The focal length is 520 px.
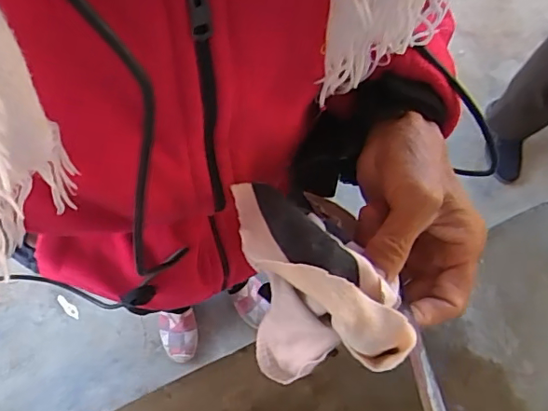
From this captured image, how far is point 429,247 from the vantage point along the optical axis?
306mm

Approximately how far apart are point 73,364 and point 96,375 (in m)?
0.07

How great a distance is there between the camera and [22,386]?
47.98 inches

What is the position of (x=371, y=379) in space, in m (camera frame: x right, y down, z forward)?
(0.069, 0.125, 0.375)

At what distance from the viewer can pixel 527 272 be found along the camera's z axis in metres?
0.41

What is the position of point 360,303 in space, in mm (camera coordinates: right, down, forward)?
(36, 41, 220)

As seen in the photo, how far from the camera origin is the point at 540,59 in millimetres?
1068

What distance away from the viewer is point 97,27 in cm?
17.4

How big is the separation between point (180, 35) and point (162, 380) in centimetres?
114.9

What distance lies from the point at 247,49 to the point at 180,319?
1063 mm

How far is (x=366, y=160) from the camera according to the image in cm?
32.5

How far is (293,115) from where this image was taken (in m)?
0.30

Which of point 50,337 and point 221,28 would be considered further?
point 50,337

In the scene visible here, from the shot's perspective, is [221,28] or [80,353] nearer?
[221,28]

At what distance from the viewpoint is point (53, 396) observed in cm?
120.9

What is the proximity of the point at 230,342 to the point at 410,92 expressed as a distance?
1.06 metres

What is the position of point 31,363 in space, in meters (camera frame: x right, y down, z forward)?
(-0.597, 0.389, 1.234)

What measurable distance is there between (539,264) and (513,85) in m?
0.85

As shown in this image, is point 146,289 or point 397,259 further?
point 146,289

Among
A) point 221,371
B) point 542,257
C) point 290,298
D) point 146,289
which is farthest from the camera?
point 146,289

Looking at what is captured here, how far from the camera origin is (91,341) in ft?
4.08

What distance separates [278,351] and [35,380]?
3.841 ft

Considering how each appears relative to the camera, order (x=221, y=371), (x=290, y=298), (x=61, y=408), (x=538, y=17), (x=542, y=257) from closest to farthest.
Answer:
1. (x=290, y=298)
2. (x=221, y=371)
3. (x=542, y=257)
4. (x=61, y=408)
5. (x=538, y=17)
